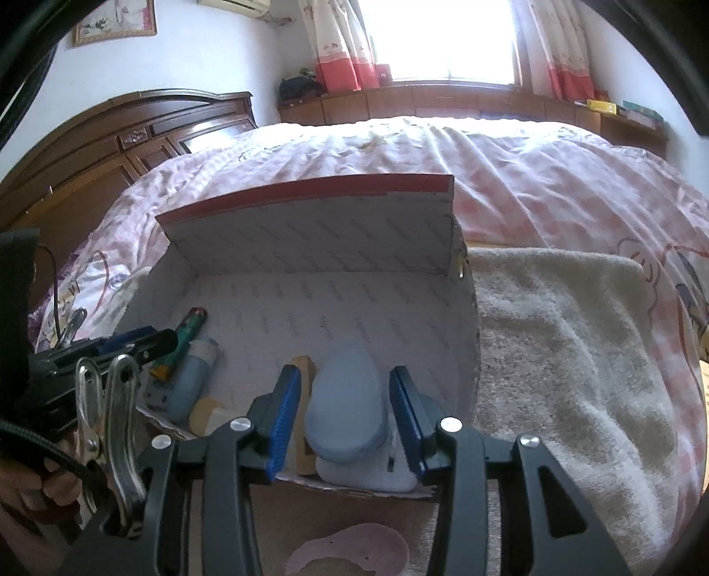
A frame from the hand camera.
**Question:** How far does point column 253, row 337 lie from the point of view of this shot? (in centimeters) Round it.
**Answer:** 21

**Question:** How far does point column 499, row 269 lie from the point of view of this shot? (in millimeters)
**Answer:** 197

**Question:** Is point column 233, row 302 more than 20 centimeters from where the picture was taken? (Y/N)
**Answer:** Y

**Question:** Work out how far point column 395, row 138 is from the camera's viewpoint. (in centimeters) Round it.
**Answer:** 41

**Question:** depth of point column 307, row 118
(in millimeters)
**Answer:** 1957

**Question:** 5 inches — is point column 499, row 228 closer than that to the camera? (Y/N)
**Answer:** N

